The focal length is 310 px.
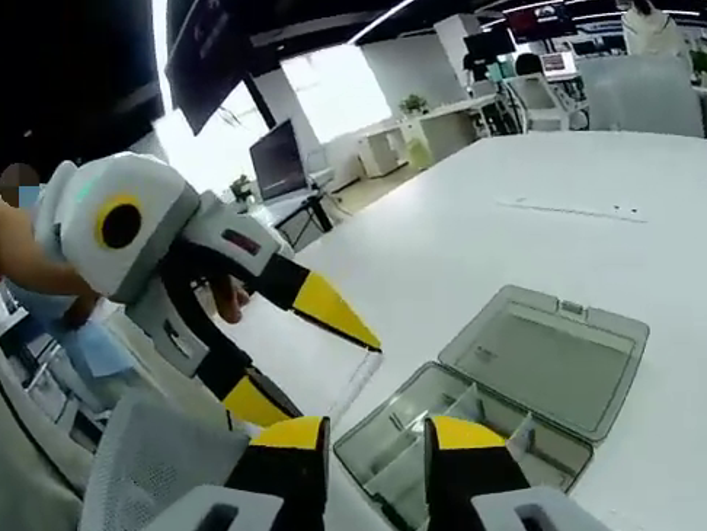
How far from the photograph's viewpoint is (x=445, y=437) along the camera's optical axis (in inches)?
3.42

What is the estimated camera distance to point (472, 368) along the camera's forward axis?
9.56 inches

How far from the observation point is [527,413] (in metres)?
0.168

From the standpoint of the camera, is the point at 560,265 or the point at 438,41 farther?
the point at 438,41

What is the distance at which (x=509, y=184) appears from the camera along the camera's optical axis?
62.5cm

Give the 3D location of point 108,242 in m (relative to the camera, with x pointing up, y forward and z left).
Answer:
(0.013, 0.109, 0.115)

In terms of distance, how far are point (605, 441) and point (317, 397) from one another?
308mm

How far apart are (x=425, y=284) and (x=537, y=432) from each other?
11.61 inches

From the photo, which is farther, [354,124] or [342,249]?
[354,124]

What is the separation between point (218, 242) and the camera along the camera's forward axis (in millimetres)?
155

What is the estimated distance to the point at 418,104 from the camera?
424.5 cm

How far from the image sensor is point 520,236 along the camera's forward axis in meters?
0.433

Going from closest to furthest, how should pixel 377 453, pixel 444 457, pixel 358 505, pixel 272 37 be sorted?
1. pixel 444 457
2. pixel 358 505
3. pixel 377 453
4. pixel 272 37

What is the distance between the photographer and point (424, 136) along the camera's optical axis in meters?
3.820

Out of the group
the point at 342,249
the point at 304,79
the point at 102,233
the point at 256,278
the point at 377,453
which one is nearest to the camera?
the point at 102,233

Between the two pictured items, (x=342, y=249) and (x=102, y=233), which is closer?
(x=102, y=233)

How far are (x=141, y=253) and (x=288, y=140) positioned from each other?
2.714ft

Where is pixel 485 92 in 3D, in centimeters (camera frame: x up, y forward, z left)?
(262.2, 376.0, -192.8)

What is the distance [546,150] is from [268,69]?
474.0cm

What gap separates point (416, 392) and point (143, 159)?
0.260 meters

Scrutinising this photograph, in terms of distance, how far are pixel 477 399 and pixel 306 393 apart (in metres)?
0.221

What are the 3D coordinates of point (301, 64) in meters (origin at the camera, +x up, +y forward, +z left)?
(3.344, 4.263, 0.880)

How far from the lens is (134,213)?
116 mm
